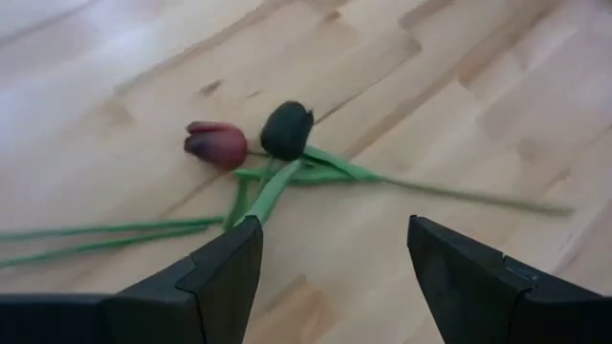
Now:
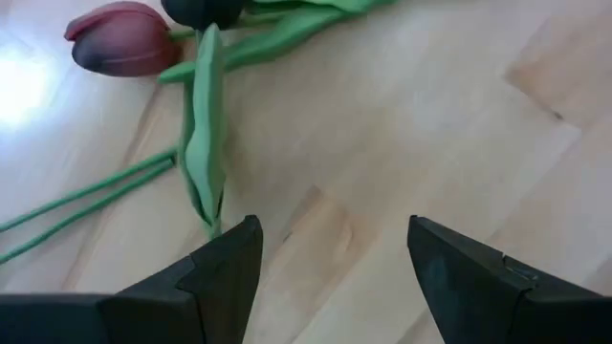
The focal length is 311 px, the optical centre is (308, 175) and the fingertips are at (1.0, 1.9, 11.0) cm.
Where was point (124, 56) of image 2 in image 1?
[217, 152]
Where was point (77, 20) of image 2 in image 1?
[201, 123]
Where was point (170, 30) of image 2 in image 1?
[247, 151]
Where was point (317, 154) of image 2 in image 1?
[309, 253]
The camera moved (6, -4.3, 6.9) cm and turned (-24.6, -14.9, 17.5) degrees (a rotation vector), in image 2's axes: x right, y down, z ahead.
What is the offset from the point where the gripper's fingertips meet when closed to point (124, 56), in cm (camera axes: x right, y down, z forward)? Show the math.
In image 1: (217, 152)
Lens distortion: small
With the camera's turn undone = (217, 152) rotated by (24.6, 14.9, -17.5) degrees = (271, 30)
Parallax in x = 271 - 124 = 147 px
Pixels from centre = 271 - 308 = -37 px
Depth = (focal length * move right - pixels from centre * move ahead) / parallax = (311 * 6 - (-37) * 6.9) / 147 = (1866 - (-255.3)) / 147 = 2121.3 / 147 = 14.4 cm
Right of the camera = (x - centre x) * depth / focal length = (124 - 308) * 14.4 / 311 = -8.5 cm
Down from the camera = (y - centre y) * depth / focal length = (56 - 175) * 14.4 / 311 = -5.5 cm
From the fingertips = (right, down, depth) - fingertips = (-8.5, -5.5, 14.4) - (1.0, 1.9, 11.0) = (-9.5, -7.4, 3.4) cm
Between the fingers? no
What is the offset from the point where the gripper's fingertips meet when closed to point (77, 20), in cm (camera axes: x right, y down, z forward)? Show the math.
In image 1: (201, 123)
Lens distortion: small
With the camera's turn undone = (201, 123) rotated by (24.6, 14.9, -17.5) degrees = (243, 4)
Parallax in x = 243 - 77 = 166 px
Pixels from centre = 243 - 308 = -65 px
Depth = (focal length * move right - pixels from centre * move ahead) / parallax = (311 * 6 - (-65) * 6.9) / 166 = (1866 - (-448.5)) / 166 = 2314.5 / 166 = 13.9 cm
Right of the camera: about -10.4 cm
Down from the camera: about -7.0 cm
From the fingertips = (right, down, depth) - fingertips = (-10.4, -7.0, 13.9) - (1.0, 1.9, 11.0) = (-11.4, -8.9, 2.9) cm
Between the fingers? no
